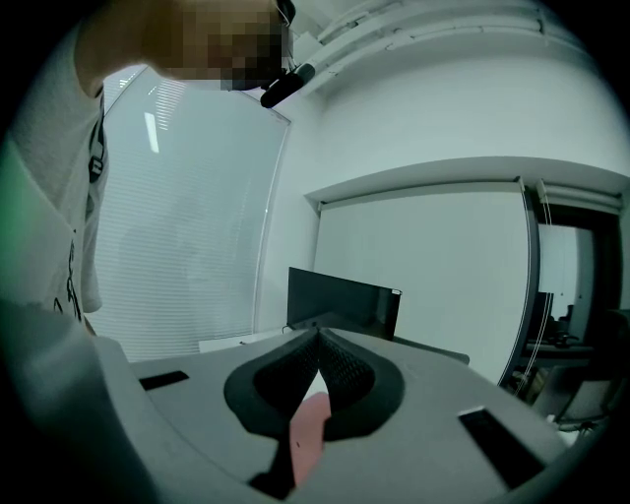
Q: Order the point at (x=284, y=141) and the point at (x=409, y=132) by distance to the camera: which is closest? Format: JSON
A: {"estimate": "point at (x=409, y=132)"}
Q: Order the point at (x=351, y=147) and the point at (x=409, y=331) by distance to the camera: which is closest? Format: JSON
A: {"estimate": "point at (x=409, y=331)"}
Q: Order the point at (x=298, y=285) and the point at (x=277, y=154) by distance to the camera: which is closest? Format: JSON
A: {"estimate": "point at (x=298, y=285)"}
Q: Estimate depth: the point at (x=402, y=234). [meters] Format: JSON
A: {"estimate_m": 0.778}
